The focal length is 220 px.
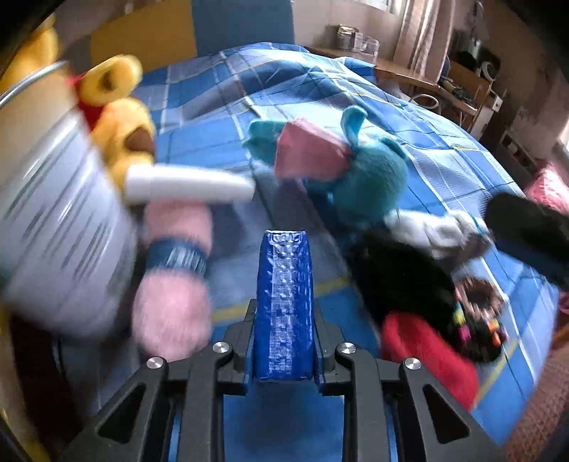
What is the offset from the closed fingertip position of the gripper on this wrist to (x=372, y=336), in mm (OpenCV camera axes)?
(63, 27, 3)

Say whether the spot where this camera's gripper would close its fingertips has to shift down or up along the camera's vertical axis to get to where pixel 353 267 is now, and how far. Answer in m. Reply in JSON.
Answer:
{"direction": "up", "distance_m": 0.020}

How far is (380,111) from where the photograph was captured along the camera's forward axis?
1.030ft

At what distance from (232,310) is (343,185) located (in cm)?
12.9

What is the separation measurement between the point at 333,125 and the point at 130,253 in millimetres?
293

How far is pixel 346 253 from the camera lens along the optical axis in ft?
0.552

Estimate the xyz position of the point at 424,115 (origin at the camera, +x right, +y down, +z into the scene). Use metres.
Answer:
(0.334, -0.313, 0.360)

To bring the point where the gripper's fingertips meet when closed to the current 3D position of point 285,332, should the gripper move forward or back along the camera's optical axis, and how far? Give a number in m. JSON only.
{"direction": "back", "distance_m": 0.047}

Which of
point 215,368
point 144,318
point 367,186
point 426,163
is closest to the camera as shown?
point 215,368

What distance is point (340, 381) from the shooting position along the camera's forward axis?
0.207ft

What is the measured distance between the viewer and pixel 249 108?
0.302m

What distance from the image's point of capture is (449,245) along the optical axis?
0.463ft

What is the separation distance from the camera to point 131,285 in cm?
12.4

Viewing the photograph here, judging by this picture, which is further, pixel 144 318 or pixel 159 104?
pixel 159 104

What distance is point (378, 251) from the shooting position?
13.8 centimetres

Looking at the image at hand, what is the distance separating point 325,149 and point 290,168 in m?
0.033

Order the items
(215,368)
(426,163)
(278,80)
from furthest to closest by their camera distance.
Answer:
(278,80) → (426,163) → (215,368)

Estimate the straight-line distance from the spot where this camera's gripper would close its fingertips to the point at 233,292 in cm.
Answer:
4.0

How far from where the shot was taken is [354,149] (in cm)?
15.9

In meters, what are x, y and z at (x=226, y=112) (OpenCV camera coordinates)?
(-0.096, -0.234, 0.314)

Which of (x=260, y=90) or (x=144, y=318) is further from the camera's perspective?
(x=260, y=90)

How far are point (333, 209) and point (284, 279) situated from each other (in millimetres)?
117

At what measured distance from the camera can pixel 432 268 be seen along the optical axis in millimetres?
121

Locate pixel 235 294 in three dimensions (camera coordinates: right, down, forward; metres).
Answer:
(-0.033, 0.033, 0.149)

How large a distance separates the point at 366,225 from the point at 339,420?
152 mm

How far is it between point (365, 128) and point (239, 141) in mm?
188

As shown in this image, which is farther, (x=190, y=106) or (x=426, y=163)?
(x=190, y=106)
